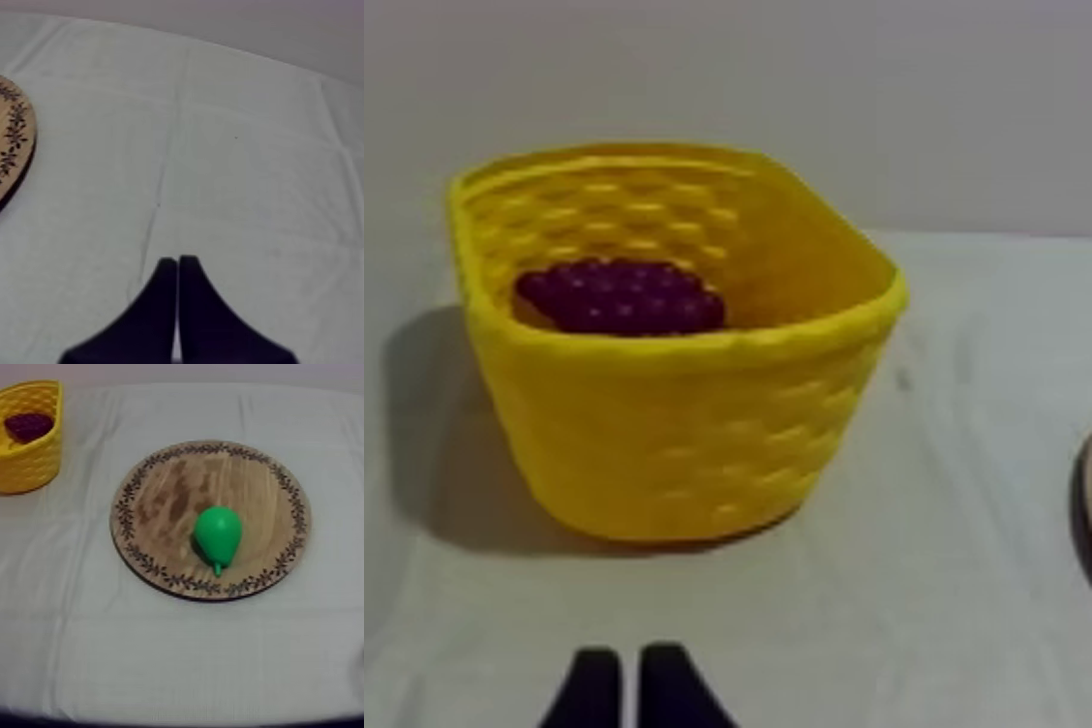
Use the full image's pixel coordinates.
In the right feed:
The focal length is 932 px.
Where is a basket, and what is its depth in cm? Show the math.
Location: (679, 419)
Endpoints: (479, 367), (904, 306)
Span in the image = sqrt((904 - 479)**2 + (367 - 306)**2) = 429 px
Physical span ~ 17.7 cm
Depth = focal length * physical span / span in the image = 932 * 17.7 / 429 = 38.5 cm
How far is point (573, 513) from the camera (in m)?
0.41
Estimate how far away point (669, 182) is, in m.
0.53
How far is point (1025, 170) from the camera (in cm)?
67.2
